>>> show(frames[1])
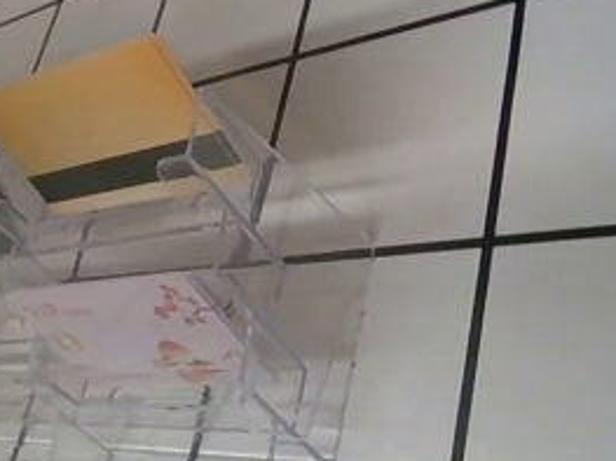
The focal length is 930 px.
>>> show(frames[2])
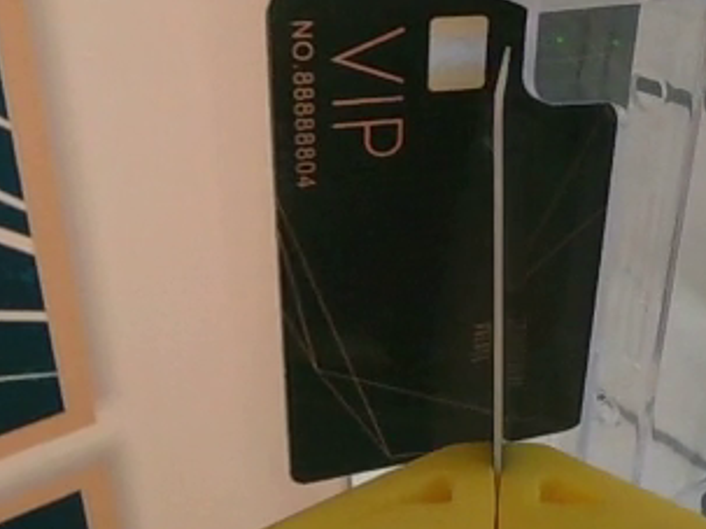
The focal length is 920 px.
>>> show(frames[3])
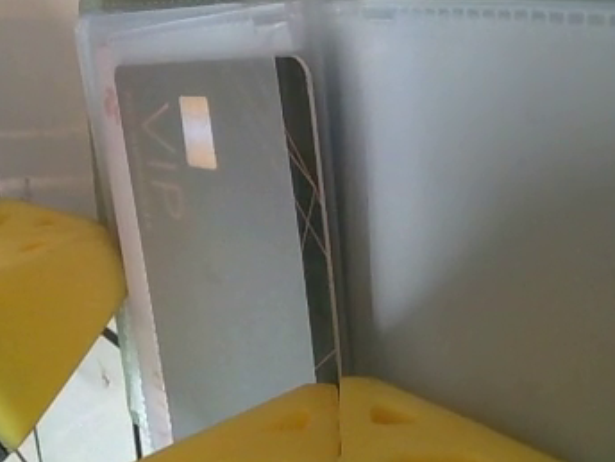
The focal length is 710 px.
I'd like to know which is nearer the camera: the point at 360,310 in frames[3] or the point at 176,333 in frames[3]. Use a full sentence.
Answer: Between the point at 360,310 in frames[3] and the point at 176,333 in frames[3], the one more in the foreground is the point at 360,310 in frames[3].
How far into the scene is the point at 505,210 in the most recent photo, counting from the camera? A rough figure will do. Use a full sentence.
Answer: The camera is separated from the point at 505,210 in the most recent photo by 3 inches.
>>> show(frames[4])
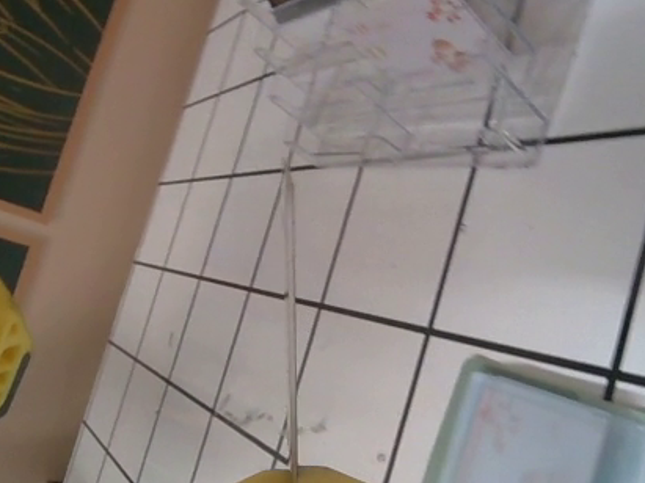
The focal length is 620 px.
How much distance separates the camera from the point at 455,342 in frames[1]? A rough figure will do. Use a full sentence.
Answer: The distance from the camera to the point at 455,342 in frames[1] is 12 inches.
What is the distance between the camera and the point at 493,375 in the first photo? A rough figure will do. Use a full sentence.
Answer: As far as I can tell, the point at 493,375 in the first photo is 11 inches from the camera.
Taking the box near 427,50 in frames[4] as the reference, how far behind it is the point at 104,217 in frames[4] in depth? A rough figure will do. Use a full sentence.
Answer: Depth-wise, the point at 104,217 in frames[4] exceeds the box near 427,50 in frames[4] by 17 inches.
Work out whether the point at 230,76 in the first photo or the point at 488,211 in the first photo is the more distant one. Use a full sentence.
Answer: As for the point at 230,76 in the first photo and the point at 488,211 in the first photo, the farther away is the point at 230,76 in the first photo.
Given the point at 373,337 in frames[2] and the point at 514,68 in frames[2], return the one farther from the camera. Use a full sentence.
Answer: Given the point at 373,337 in frames[2] and the point at 514,68 in frames[2], the farther one from the lens is the point at 373,337 in frames[2].
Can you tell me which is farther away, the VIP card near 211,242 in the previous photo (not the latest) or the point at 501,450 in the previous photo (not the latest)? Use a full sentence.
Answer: Of the VIP card near 211,242 in the previous photo (not the latest) and the point at 501,450 in the previous photo (not the latest), the one with the larger depth is the VIP card near 211,242 in the previous photo (not the latest).
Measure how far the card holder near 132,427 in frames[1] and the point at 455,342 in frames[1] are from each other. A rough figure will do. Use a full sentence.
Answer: The segment joining the card holder near 132,427 in frames[1] and the point at 455,342 in frames[1] has a length of 5 inches.
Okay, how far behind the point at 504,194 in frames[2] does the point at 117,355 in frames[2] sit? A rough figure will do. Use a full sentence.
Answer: The depth gap between the point at 504,194 in frames[2] and the farther point at 117,355 in frames[2] is 11 inches.
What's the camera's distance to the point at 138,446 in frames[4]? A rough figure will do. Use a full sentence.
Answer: The camera sees the point at 138,446 in frames[4] at a depth of 22 inches.
